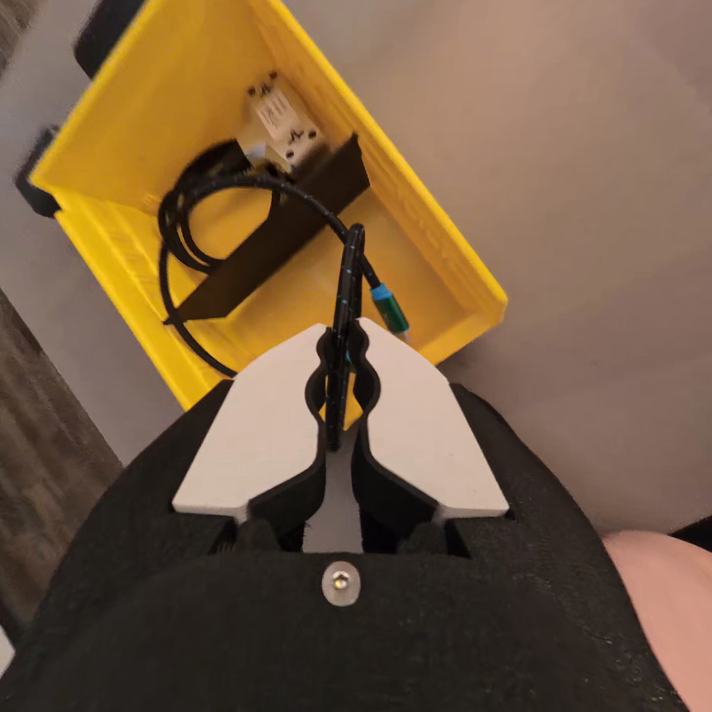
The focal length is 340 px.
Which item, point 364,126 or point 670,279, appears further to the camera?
point 670,279

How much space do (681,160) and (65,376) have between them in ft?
2.028

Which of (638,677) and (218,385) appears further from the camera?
(218,385)

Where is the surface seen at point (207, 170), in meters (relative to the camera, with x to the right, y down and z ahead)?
(-0.139, -0.173, 0.304)

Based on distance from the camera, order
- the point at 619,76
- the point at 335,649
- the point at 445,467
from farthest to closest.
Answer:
the point at 619,76 → the point at 445,467 → the point at 335,649

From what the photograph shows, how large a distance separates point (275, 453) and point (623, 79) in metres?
0.334

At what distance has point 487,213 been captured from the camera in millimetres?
265

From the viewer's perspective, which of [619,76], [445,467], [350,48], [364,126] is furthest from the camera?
[350,48]

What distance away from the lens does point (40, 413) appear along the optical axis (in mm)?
1464

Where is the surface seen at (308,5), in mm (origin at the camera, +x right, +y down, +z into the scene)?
(-41, -296, 275)

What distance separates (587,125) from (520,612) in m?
0.313

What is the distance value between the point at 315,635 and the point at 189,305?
25.8 cm

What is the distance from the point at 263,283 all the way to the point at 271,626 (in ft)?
0.989

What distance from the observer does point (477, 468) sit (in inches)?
2.86

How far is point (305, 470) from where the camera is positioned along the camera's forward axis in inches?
2.76

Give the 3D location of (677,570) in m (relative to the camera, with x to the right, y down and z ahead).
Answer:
(0.195, 0.130, 0.215)

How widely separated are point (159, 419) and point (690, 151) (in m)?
0.513

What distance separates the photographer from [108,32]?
1.057 ft

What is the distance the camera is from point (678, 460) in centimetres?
25.7

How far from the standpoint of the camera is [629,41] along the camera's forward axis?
0.230 metres

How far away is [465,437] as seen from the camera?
80 millimetres

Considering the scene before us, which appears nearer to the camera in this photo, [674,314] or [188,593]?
[188,593]

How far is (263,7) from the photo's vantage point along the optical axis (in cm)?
20.4
